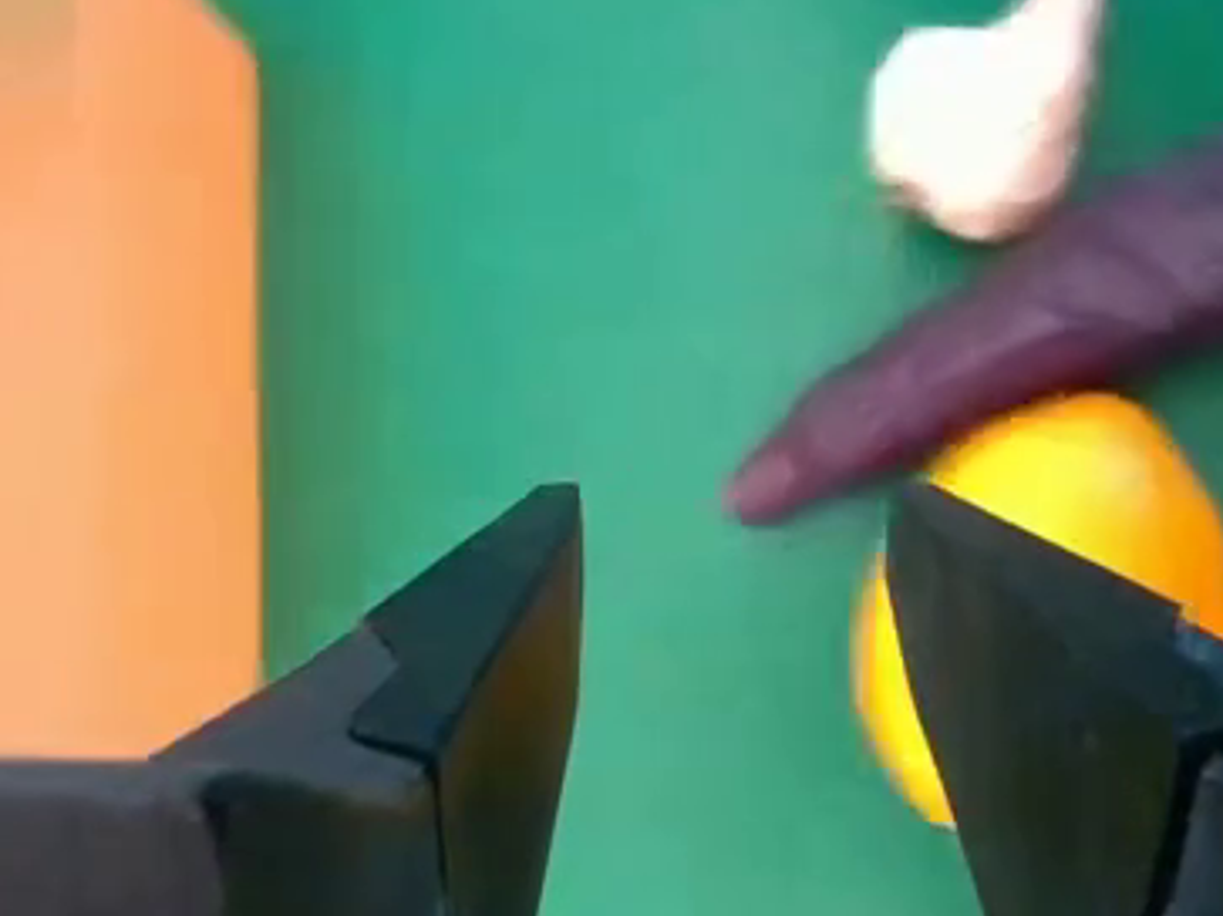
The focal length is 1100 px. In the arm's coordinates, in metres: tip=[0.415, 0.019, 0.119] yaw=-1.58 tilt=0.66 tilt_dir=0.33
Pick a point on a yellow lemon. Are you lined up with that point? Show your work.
Yellow lemon: pixel (1079, 469)
Spot straight below the gripper: (843, 606)
Error right in the picture ≈ 0.042 m
Error up in the picture ≈ 0.018 m
Picture right, in the arm's axes = (cos(yaw), sin(yaw)) = (cos(-1.58), sin(-1.58)) = (-0.009, -1.000)
Picture up, in the arm's axes = (-sin(yaw), cos(yaw)) = (1.000, -0.009)
Move = error right * picture right + error up * picture up = 0.042 * (-0.009, -1.000) + 0.018 * (1.000, -0.009) = (0.018, -0.042) m
New position = tip + move = (0.415, 0.019) + (0.018, -0.042) = (0.433, -0.023) m
Length of the move = sqrt(0.018^2 + (-0.042)^2) = 0.046 m
Lined up (within 0.02 m)? 0.046 >= 0.02, so no
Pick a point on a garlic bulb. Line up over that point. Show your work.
Garlic bulb: pixel (982, 85)
Spot straight below the gripper: (843, 606)
Error right in the picture ≈ 0.033 m
Error up in the picture ≈ 0.089 m
Picture right, in the arm's axes = (cos(yaw), sin(yaw)) = (cos(-1.58), sin(-1.58)) = (-0.009, -1.000)
Picture up, in the arm's axes = (-sin(yaw), cos(yaw)) = (1.000, -0.009)
Move = error right * picture right + error up * picture up = 0.033 * (-0.009, -1.000) + 0.089 * (1.000, -0.009) = (0.089, -0.034) m
New position = tip + move = (0.415, 0.019) + (0.089, -0.034) = (0.504, -0.015) m
Length of the move = sqrt(0.089^2 + (-0.034)^2) = 0.095 m
Already lined up (within 0.02 m)? 0.095 >= 0.02, so no
